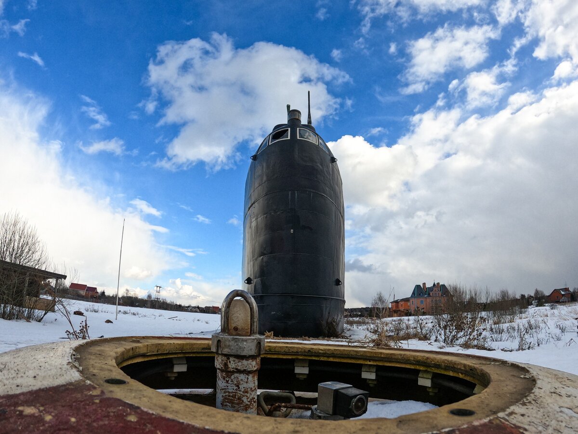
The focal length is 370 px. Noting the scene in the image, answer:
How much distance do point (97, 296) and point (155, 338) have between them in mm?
71211

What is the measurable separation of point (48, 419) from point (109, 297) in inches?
3099

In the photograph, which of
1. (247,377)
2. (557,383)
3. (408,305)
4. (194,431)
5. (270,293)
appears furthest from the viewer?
(408,305)

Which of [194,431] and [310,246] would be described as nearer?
[194,431]

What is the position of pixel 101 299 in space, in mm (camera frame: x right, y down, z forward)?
(-32005, 14092, 63812)

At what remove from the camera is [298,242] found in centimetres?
905

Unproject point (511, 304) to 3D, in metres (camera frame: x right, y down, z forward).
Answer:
(17.24, 6.73, 28.95)

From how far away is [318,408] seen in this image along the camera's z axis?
3.22m

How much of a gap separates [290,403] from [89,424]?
273 cm

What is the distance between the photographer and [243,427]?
1276mm

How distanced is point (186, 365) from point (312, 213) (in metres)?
5.89

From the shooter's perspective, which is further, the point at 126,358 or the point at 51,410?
the point at 126,358

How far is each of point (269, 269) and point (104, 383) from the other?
740 centimetres

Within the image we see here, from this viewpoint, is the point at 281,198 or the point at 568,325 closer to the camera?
the point at 281,198

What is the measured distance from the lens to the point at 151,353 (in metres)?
3.44

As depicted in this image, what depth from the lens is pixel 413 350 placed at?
4020 mm

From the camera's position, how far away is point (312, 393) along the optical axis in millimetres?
4812

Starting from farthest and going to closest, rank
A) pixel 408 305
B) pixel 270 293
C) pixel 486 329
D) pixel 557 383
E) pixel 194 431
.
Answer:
1. pixel 408 305
2. pixel 486 329
3. pixel 270 293
4. pixel 557 383
5. pixel 194 431

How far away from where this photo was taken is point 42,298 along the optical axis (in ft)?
63.5

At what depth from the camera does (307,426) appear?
1.32 metres

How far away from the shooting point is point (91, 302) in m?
51.8

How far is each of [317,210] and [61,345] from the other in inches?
291

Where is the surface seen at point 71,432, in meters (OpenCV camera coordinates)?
(-0.71, 0.71, 1.22)
